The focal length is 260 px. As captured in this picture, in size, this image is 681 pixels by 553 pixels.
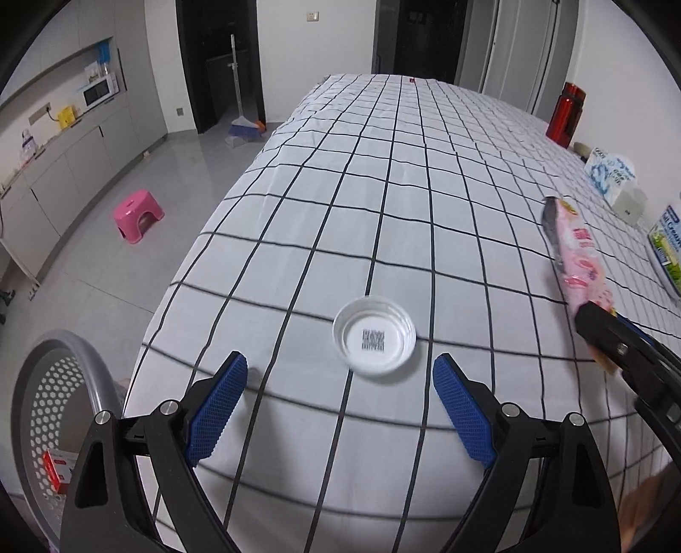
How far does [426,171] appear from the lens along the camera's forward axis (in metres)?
0.232

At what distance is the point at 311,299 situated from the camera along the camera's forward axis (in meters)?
0.144

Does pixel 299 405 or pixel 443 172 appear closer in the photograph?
pixel 299 405

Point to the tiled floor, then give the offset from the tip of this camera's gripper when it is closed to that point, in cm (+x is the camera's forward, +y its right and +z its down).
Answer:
(141, 272), offset (93.4, -103.9, -9.6)

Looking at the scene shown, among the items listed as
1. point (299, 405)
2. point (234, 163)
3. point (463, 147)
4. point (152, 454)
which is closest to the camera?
point (152, 454)

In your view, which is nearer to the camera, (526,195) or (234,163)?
(526,195)

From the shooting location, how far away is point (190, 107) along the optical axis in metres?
1.847

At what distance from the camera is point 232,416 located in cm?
10.5

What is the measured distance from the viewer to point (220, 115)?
229.7 centimetres

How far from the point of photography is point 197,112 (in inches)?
74.93

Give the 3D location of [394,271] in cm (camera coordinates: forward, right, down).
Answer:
(15.7, 3.2, -0.8)

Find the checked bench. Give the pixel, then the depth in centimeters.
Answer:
(383, 213), 18.9 centimeters

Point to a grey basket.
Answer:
(64,374)

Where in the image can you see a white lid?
(373,335)

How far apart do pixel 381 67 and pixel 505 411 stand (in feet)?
11.360

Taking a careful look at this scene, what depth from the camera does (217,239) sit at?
0.170 m

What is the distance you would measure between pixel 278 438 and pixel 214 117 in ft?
10.200

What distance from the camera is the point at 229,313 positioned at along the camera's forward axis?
0.137 meters

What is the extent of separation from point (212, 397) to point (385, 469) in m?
0.080

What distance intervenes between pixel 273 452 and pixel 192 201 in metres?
1.687

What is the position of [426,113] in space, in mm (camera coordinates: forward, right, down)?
(357, 145, -290)
